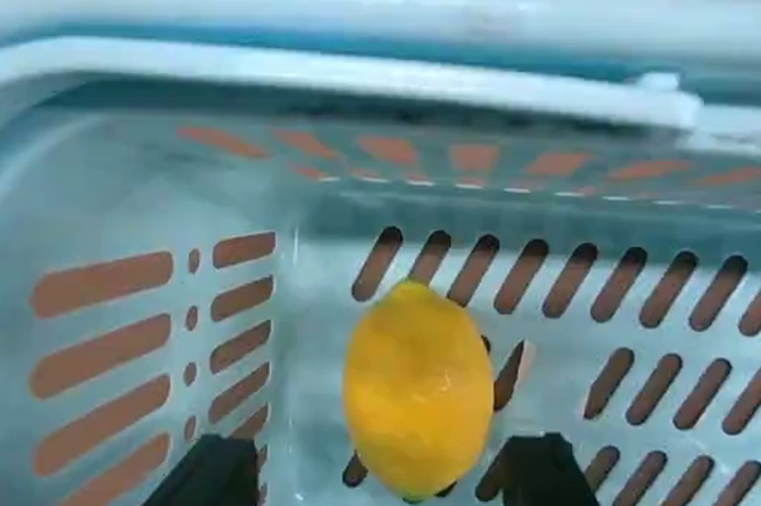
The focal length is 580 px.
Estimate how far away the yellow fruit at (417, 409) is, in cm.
22.8
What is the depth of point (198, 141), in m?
0.129
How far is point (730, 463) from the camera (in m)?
0.266
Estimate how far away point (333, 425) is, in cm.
27.6
